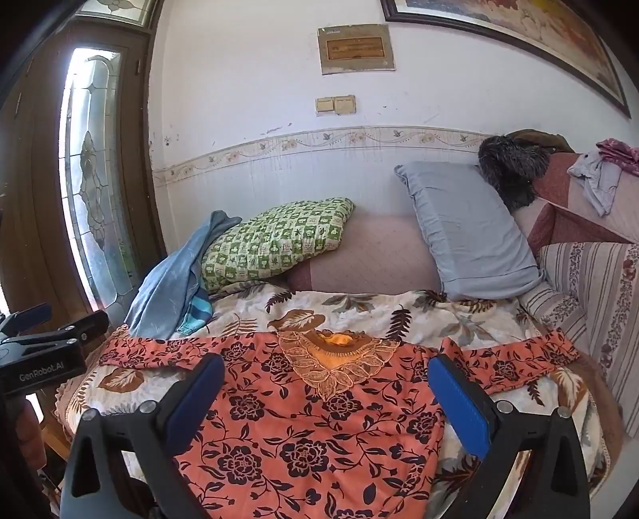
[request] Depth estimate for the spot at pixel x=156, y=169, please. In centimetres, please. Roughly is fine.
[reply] 104cm
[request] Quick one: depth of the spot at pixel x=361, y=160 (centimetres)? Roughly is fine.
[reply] 93cm
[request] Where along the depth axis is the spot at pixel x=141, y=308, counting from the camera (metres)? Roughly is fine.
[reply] 0.64m
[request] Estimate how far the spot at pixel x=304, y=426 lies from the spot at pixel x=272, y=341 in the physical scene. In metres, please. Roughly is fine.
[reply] 0.25m
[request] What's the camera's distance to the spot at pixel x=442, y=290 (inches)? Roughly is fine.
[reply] 27in
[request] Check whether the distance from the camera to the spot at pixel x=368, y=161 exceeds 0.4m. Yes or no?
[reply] yes
